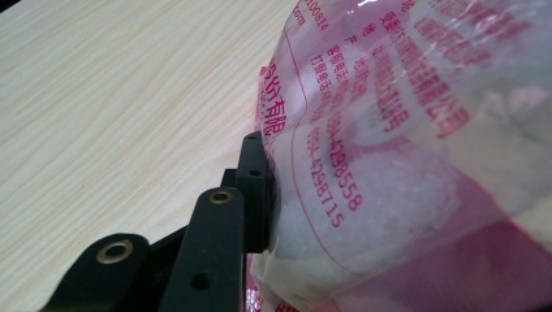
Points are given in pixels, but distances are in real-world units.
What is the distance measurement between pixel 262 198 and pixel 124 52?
21.3cm

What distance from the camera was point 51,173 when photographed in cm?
18.1

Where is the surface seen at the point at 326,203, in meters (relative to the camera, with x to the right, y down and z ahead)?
(0.012, 0.011, 0.069)

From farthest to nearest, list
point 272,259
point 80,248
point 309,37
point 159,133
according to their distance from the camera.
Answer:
point 159,133 > point 80,248 > point 309,37 > point 272,259

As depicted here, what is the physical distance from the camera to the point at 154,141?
0.18 metres

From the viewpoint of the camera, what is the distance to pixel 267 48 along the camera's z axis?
20.1 centimetres

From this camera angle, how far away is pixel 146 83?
0.21 m

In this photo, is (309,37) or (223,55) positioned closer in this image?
(309,37)

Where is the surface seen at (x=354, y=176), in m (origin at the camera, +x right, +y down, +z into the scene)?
(0.018, 0.005, 0.065)

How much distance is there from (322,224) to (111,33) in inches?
10.57

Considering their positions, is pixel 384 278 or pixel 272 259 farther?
pixel 272 259

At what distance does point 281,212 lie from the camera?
80 mm

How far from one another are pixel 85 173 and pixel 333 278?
173 mm

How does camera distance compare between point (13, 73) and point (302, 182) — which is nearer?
point (302, 182)

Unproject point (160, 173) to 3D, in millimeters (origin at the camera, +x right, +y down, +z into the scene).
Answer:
(-68, 10, 166)

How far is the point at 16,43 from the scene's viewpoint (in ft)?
0.88

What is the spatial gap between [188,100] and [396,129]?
0.16 m

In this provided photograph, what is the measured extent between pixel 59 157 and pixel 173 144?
83 millimetres

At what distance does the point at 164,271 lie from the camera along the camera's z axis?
67mm

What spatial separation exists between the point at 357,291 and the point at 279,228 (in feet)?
0.08

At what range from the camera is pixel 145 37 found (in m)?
0.23

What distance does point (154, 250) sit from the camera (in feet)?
0.22

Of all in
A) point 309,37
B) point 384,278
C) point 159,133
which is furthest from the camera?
point 159,133
